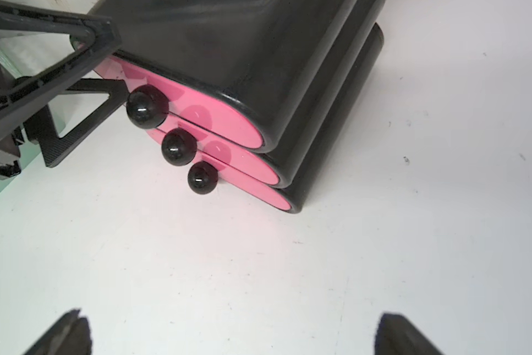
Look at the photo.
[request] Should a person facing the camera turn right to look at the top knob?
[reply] yes
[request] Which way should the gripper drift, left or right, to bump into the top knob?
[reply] left
